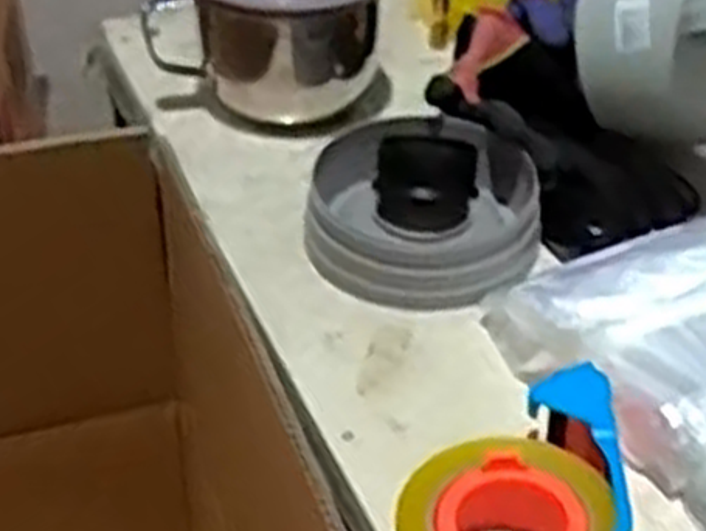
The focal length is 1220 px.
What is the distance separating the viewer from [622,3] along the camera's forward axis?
80.6 centimetres

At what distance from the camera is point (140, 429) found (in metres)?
0.98

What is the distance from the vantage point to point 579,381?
0.64m

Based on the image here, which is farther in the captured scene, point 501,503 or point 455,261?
point 455,261

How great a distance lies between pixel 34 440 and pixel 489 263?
39.7 centimetres

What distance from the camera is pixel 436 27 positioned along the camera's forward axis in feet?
3.29

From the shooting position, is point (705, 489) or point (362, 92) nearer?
point (705, 489)

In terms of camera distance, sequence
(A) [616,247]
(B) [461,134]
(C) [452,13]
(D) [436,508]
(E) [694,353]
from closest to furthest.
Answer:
1. (D) [436,508]
2. (E) [694,353]
3. (A) [616,247]
4. (B) [461,134]
5. (C) [452,13]

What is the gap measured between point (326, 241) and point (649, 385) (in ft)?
0.78

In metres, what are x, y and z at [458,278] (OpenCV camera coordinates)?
(0.067, 0.008, 0.770)

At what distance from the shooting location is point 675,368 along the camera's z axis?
25.39 inches

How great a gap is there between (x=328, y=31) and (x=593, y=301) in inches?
11.97

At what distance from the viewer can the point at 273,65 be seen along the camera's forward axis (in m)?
0.89

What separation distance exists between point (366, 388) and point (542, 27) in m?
0.32

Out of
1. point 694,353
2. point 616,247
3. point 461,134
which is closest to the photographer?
point 694,353

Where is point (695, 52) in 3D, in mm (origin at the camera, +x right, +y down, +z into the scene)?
(219, -136, 780)

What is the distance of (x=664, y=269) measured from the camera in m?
0.71

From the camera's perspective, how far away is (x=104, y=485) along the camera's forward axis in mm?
1009

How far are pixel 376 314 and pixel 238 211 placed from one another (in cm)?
13.6

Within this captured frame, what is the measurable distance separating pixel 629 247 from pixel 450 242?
116mm

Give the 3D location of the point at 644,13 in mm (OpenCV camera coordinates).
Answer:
(191, -164, 802)

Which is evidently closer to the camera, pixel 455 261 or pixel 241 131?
pixel 455 261

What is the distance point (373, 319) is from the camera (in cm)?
76.0
